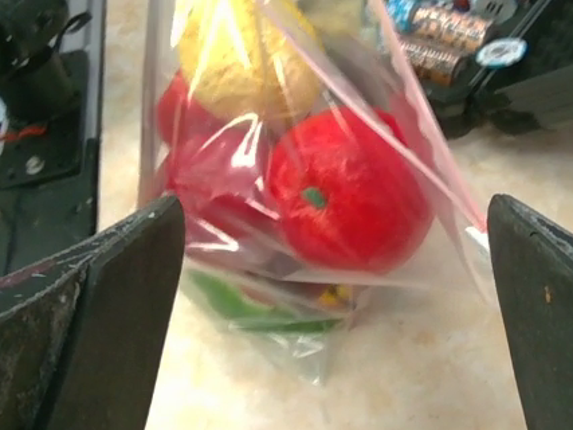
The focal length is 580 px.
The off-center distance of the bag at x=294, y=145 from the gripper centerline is 2.0 cm to the left.
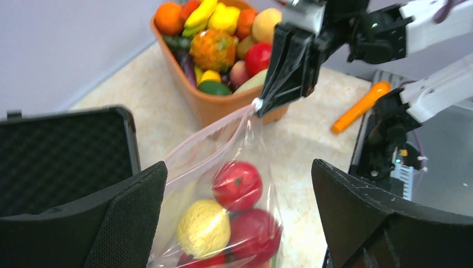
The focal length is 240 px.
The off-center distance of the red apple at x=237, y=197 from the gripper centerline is 0.4 cm to the left.
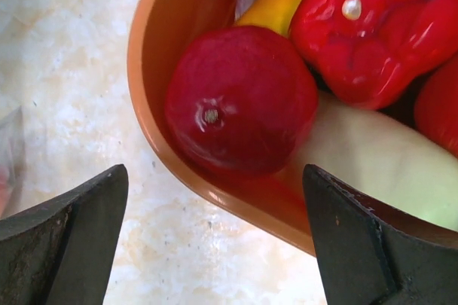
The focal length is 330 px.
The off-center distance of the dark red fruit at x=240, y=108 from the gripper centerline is 1.1 cm to the right.
